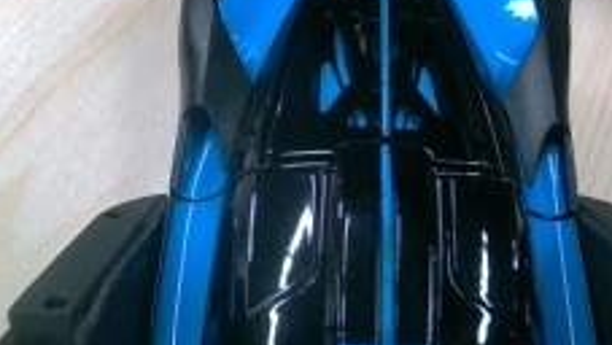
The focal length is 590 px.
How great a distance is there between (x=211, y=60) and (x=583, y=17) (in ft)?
0.295

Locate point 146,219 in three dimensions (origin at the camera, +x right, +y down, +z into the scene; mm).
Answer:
(-22, 7, 82)

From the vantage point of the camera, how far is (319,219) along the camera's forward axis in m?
0.076

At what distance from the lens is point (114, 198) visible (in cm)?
11.1

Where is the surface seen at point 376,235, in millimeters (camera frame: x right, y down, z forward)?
(9, 8, 74)

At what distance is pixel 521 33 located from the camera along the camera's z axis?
0.082 metres

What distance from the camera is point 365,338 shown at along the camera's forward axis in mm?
71

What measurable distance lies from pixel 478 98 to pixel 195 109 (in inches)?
1.54

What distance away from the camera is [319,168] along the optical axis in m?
0.078

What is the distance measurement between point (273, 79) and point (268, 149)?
0.010 metres

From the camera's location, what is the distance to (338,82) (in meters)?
0.082

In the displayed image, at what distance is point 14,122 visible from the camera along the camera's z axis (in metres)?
0.118

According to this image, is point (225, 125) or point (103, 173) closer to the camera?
point (225, 125)

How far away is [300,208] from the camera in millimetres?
77

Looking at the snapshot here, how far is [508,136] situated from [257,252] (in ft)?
0.121

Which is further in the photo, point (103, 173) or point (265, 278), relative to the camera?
point (103, 173)

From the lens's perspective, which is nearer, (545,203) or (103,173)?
(545,203)

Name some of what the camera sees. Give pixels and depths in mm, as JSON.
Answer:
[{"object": "toy car", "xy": [381, 265], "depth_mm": 73}]
